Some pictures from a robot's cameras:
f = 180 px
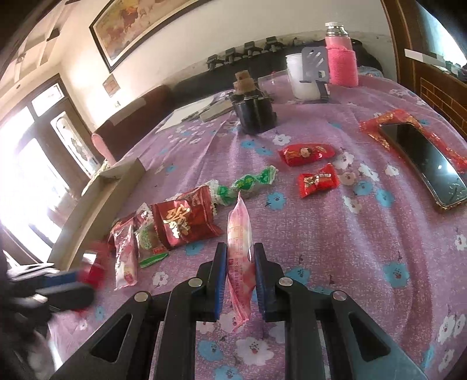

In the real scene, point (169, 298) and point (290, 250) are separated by 100 mm, point to point.
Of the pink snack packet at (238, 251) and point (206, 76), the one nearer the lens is the pink snack packet at (238, 251).
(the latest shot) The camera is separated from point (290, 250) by 136 mm.
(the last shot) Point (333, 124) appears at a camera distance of 220 mm.
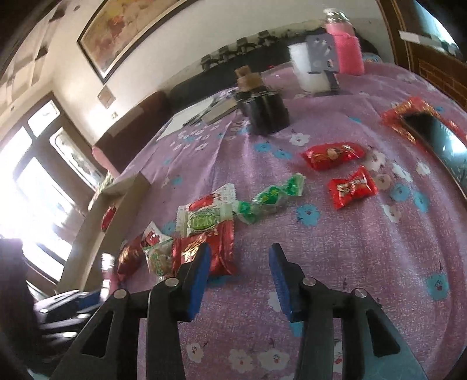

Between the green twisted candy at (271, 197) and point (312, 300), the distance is 105 mm.
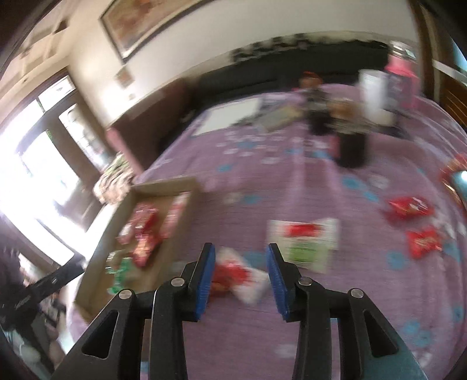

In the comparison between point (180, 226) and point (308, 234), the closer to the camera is point (308, 234).
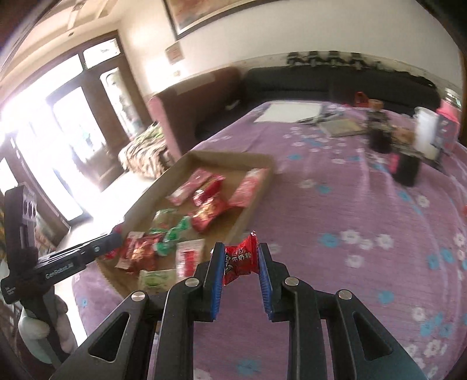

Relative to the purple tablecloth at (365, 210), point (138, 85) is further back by 2172 mm.
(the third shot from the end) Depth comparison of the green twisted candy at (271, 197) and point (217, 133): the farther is point (217, 133).
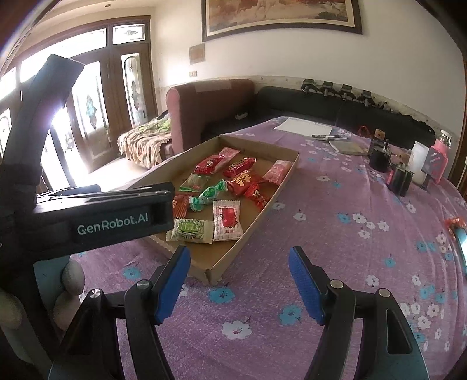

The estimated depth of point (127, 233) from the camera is 80 mm.
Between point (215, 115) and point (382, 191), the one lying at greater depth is point (215, 115).
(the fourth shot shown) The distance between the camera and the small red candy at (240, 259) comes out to 121 mm.
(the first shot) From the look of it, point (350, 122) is 211 mm from the camera.
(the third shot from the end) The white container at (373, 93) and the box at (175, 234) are 427 mm apart.
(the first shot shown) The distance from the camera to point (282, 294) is 71 mm.
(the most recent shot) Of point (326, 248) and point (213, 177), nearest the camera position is point (326, 248).
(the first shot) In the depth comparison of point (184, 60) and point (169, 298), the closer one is point (169, 298).
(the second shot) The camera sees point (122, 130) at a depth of 1178 mm.
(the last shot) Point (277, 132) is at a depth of 552 mm.
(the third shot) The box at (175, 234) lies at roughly 231 mm from the camera.
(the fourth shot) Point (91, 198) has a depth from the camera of 2147 mm.
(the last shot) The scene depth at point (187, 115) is 1263 mm.
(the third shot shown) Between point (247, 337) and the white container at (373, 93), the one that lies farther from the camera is the white container at (373, 93).
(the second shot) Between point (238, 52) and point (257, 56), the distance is 183 mm.
